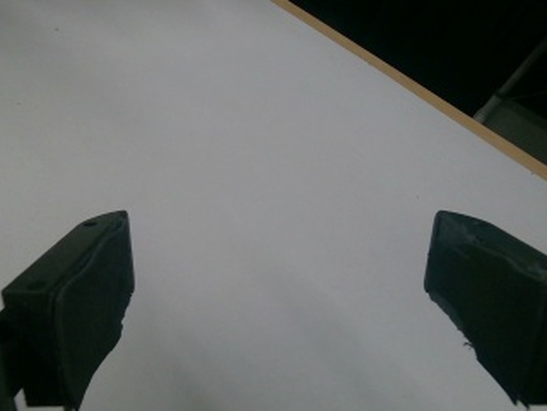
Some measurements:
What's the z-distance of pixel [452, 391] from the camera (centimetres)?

17.5

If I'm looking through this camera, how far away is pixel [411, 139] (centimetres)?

33.7

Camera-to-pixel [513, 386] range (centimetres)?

7.0

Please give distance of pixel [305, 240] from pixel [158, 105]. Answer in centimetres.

13.6

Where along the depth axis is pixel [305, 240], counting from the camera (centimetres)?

20.8

